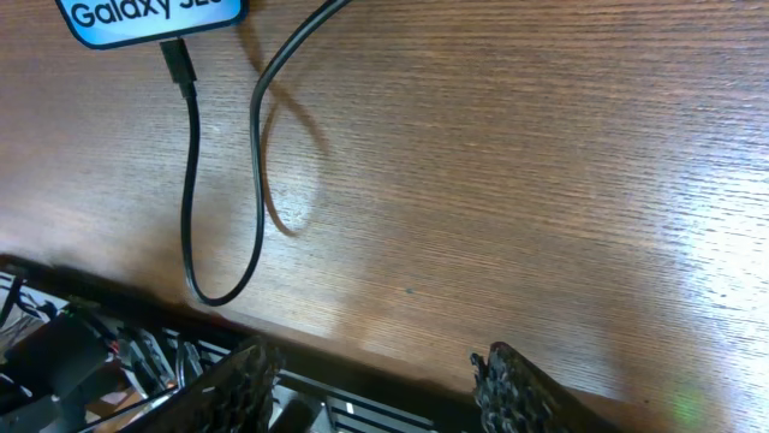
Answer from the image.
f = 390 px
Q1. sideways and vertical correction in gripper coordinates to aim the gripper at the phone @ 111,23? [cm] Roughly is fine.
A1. It's 11 centimeters left and 8 centimeters up in the gripper's frame.

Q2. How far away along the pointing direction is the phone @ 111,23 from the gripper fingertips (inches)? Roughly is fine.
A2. 4 inches forward.

